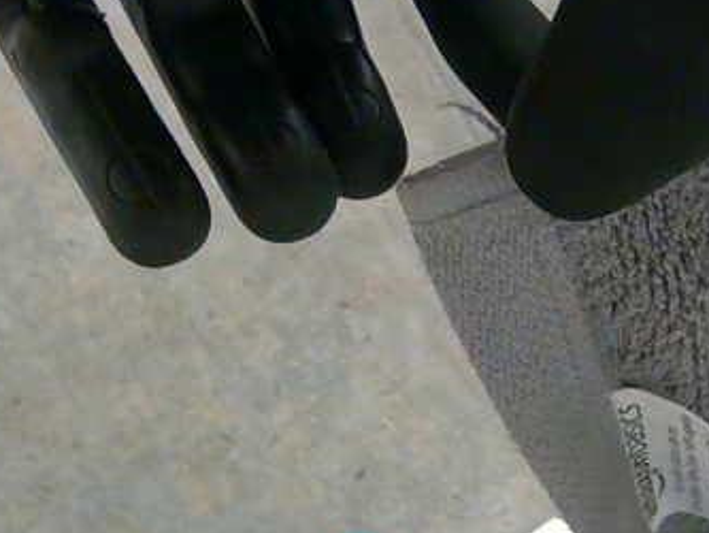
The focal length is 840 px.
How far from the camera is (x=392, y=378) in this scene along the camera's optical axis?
611 mm

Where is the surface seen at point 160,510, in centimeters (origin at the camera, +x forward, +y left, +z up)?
(59.0, 13.5, -17.0)

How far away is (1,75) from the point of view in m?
0.603

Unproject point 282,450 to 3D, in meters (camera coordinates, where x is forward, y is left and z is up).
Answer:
(0.600, 0.051, -0.131)

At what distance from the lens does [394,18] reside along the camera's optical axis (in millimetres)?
633

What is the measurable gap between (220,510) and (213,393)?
0.269ft

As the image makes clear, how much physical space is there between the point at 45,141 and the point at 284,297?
0.204m

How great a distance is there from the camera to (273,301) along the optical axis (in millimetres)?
608

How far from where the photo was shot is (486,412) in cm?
61.6

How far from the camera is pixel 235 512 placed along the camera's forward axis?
1.950ft

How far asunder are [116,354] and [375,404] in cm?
18.8

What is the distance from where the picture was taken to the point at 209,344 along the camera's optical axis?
60.1 centimetres

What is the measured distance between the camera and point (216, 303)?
0.604 m

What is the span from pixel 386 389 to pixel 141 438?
0.578ft

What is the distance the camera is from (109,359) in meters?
0.595

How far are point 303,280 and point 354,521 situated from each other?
17.6 centimetres

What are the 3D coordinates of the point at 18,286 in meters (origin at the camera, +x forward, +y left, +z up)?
(0.593, 0.235, -0.014)

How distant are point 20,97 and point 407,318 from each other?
322 millimetres
